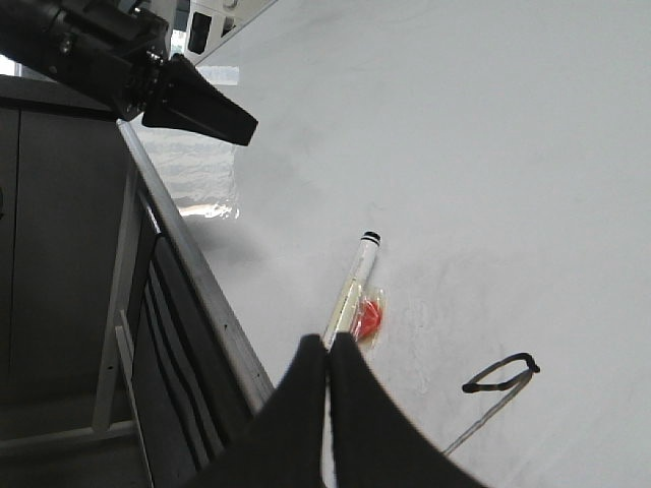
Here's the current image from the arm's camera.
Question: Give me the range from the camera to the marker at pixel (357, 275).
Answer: 0.395 m.

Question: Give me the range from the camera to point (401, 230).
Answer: 0.403 m.

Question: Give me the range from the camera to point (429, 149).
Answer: 0.446 m.

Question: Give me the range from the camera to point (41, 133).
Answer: 0.925 m.

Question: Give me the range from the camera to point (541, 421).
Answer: 0.275 m.

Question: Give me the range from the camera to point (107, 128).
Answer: 0.971 m.

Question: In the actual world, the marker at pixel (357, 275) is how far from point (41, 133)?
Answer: 0.796 m.

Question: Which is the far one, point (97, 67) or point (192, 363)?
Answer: Point (192, 363).

